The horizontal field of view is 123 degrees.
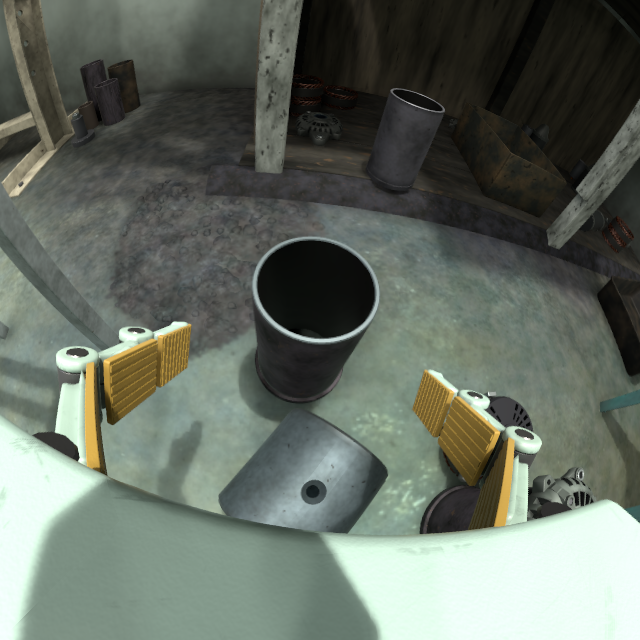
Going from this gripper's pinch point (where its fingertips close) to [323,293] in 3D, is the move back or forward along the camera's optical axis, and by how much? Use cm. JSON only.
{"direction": "forward", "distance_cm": 15.7}

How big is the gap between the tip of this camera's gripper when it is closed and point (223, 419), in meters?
0.227

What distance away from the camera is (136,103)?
0.753m

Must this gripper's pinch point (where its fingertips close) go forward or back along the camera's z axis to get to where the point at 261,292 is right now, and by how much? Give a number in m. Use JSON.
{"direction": "forward", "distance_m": 0.090}

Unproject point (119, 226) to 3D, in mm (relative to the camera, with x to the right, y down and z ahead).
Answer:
(-410, -191, 491)

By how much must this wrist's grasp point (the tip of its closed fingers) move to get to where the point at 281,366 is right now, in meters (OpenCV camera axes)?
(-0.028, 0.011, 0.095)

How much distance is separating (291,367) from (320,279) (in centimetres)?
10.8

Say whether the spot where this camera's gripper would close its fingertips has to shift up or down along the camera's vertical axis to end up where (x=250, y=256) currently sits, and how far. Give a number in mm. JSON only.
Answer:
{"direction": "up", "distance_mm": 145}

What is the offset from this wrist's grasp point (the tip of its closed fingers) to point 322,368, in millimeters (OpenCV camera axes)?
(12, 11, 85)

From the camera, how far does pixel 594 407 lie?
45.3 centimetres

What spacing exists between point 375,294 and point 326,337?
0.609 ft

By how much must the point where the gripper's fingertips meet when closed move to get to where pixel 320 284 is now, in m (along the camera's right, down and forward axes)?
(0.011, -0.076, 0.144)

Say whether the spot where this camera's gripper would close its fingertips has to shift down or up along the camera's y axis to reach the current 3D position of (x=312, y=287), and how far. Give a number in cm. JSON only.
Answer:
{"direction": "up", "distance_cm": 7.4}

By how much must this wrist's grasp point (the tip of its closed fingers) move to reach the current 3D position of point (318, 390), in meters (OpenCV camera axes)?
(0.008, 0.054, 0.171)

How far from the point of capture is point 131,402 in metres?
0.123

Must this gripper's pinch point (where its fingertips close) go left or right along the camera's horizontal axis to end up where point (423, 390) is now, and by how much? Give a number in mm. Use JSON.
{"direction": "right", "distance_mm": 82}

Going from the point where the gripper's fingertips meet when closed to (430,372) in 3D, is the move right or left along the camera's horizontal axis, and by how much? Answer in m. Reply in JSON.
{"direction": "right", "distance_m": 0.087}

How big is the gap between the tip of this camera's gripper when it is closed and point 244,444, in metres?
0.220

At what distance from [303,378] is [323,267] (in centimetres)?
11.9

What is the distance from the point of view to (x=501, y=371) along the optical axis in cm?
46.1
